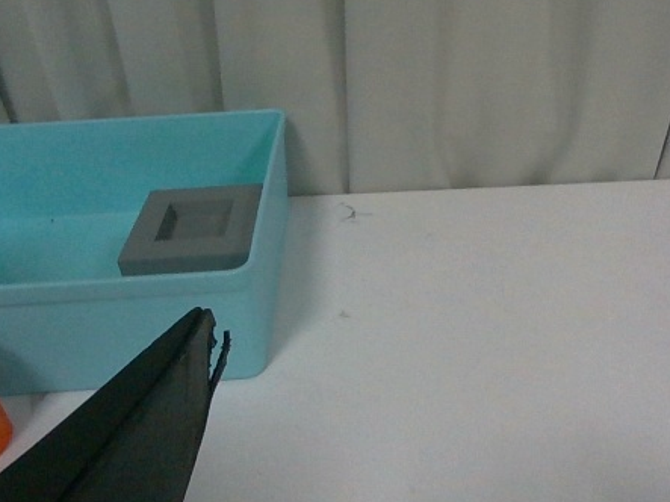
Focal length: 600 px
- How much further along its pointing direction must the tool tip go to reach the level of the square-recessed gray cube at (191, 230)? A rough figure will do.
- 29 centimetres or so.
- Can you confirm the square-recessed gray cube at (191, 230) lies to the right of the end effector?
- no
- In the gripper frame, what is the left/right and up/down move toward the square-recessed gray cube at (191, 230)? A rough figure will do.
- Move the gripper 15 centimetres to the left and 19 centimetres down.
